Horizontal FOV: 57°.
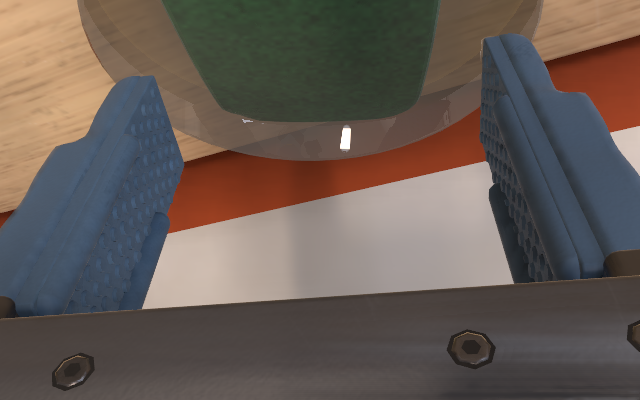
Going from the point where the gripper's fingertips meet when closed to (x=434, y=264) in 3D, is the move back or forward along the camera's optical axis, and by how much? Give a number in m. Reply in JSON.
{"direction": "forward", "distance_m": 0.077}

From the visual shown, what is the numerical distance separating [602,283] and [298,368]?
0.113 ft

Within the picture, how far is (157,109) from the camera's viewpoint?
5.78 inches

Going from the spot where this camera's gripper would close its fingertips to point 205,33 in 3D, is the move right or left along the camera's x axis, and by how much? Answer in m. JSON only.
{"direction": "left", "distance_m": 0.029}

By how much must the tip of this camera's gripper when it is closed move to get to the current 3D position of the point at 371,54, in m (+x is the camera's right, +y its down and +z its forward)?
(0.013, -0.014, 0.005)

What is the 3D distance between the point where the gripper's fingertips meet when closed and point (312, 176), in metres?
0.121

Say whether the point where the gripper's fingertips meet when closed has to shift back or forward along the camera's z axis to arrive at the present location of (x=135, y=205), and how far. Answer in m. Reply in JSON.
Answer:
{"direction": "back", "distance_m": 0.024}

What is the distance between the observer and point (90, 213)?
0.350 feet

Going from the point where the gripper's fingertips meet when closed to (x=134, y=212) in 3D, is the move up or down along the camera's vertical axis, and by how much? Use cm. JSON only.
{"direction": "down", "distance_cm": 2.7}

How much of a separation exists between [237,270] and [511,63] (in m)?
0.171

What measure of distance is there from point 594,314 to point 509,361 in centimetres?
1.1

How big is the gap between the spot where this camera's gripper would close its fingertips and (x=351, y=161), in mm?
115

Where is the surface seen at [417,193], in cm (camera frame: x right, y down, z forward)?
(4.0, -0.3, 24.5)

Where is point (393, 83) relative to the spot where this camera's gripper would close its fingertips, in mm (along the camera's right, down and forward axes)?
(21, -10, 22)

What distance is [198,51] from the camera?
15.4 cm

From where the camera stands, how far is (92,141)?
0.123 metres

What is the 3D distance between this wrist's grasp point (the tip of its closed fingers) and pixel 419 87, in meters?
0.039

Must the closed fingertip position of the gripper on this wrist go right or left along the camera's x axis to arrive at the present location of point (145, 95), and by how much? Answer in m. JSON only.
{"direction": "left", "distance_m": 0.042}

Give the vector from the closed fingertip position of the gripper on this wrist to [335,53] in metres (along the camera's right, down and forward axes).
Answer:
(0.004, -0.014, 0.005)

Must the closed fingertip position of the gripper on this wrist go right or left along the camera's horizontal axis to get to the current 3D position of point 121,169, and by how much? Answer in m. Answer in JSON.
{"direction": "left", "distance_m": 0.040}
